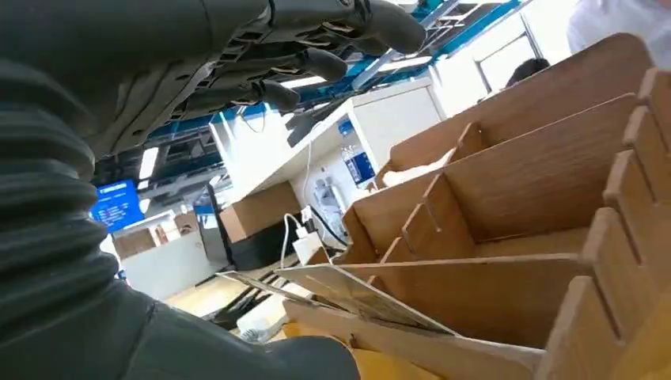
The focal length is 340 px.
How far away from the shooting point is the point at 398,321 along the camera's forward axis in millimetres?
125

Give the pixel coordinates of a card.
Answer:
(356, 294)
